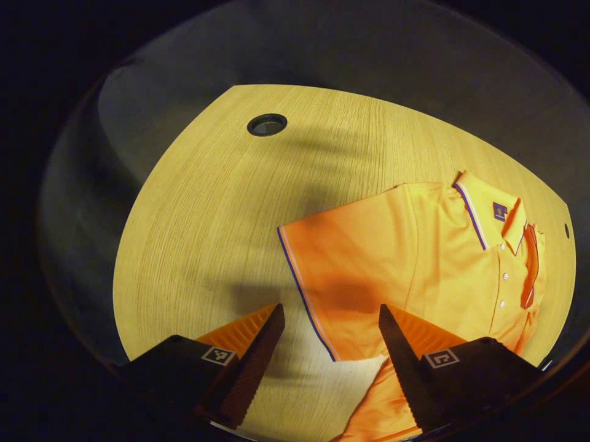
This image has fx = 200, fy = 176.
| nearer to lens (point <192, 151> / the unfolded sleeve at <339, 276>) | the unfolded sleeve at <339, 276> |
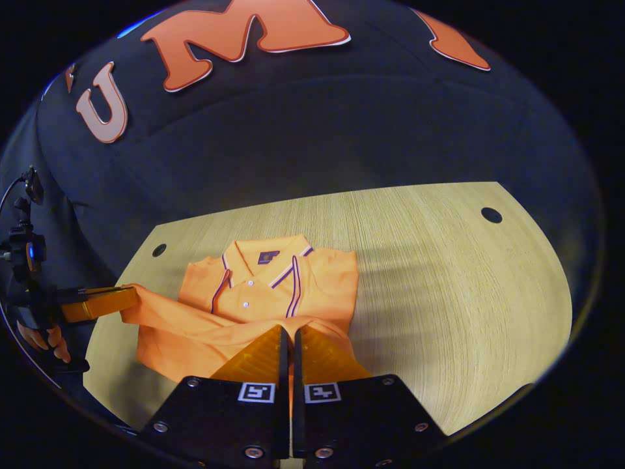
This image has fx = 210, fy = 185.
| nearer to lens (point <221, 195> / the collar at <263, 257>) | the collar at <263, 257> |
